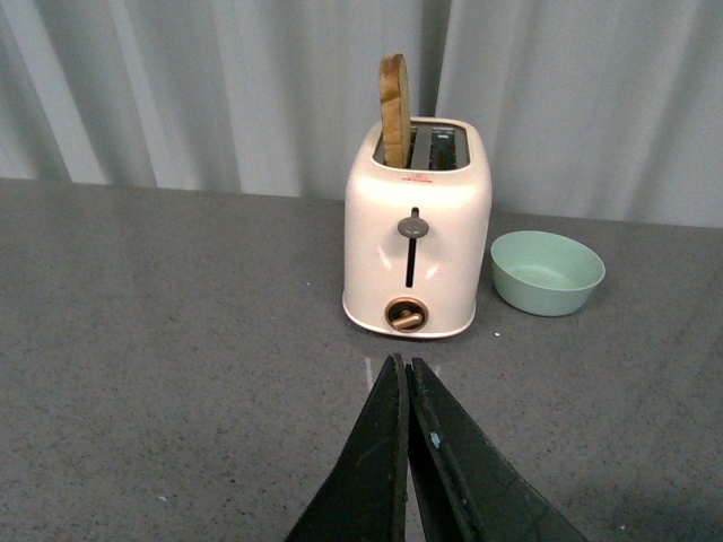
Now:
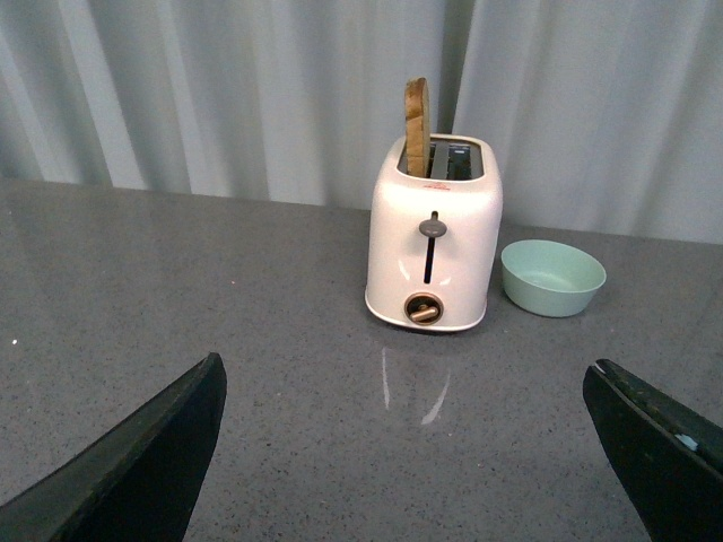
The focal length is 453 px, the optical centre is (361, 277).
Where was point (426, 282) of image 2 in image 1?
[408, 286]
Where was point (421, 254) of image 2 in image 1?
[402, 256]
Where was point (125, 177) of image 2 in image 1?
[84, 172]
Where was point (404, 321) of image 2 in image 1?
[386, 328]
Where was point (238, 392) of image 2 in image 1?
[200, 417]
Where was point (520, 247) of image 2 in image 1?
[511, 240]
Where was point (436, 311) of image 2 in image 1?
[420, 317]
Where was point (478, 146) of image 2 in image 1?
[463, 129]
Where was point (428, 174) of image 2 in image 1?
[408, 163]
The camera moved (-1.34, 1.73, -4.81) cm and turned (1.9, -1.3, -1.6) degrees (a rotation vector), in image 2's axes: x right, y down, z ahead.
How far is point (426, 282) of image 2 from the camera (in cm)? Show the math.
Match in image 1: (408, 286)
Lens distortion: small
With the camera's turn undone = (408, 286) rotated by (-1.9, 1.3, 1.6) degrees = (418, 303)
Parallax in y = 303 - 282 = 21 px
Pixels from centre = 303 - 277 = 26 px
Depth = (focal length * move down - pixels from centre * move ahead) / parallax = (453 * 1.73 - 26 * (-4.81)) / 21 = (783.69 - (-125.06)) / 21 = 908.75 / 21 = 43.3 cm
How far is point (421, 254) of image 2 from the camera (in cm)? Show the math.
Match in image 1: (402, 256)
Lens distortion: small
With the camera's turn undone = (402, 256) rotated by (-1.9, 1.3, 1.6) degrees = (413, 272)
Parallax in y = 272 - 254 = 18 px
Pixels from centre = 272 - 277 = -5 px
Depth = (focal length * move down - pixels from centre * move ahead) / parallax = (453 * 1.73 - (-5) * (-4.81)) / 18 = (783.69 - 24.05) / 18 = 759.64 / 18 = 42.2 cm
